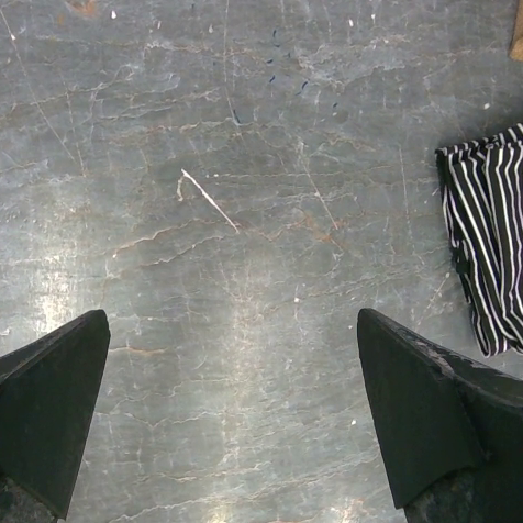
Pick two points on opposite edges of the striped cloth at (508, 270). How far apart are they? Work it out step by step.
Actual span ≈ 20.2 cm
Edges: (508, 128), (508, 349)
Span in pixels = 349 - 128 = 221 px
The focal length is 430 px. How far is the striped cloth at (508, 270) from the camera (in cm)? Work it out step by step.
Depth = focal length * actual span / span in pixels = 430 * 20.2 / 221 = 39.3 cm
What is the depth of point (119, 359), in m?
0.35
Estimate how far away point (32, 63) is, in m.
0.31
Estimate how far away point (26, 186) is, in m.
0.32
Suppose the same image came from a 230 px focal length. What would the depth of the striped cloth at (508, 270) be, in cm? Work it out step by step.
Depth = focal length * actual span / span in pixels = 230 * 20.2 / 221 = 21.0 cm
